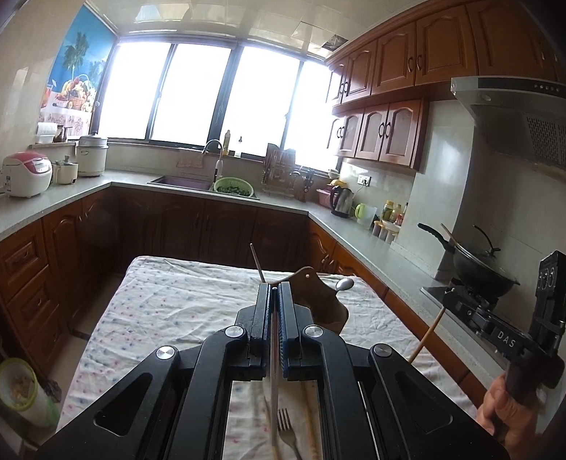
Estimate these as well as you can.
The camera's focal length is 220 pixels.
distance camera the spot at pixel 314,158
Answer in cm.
222.7
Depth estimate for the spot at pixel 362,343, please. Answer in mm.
469
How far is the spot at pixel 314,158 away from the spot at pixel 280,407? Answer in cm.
222.7
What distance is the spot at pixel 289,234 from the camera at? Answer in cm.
159.9
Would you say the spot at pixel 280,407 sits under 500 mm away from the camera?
yes
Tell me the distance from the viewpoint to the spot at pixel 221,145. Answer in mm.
1756
